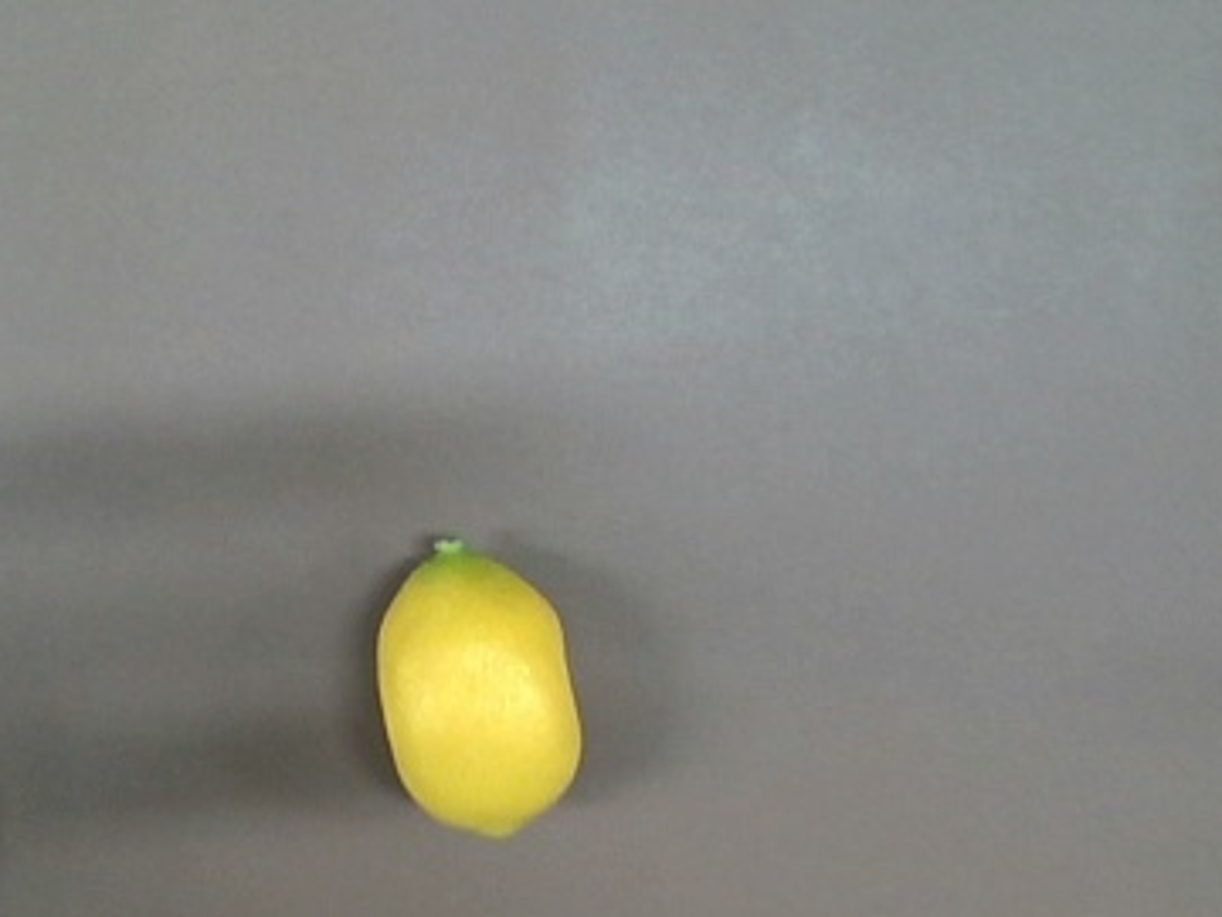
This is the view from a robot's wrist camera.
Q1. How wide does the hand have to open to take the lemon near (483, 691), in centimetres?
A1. 5.9

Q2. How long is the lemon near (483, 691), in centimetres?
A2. 9.4

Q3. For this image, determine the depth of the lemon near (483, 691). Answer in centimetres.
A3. 38.1

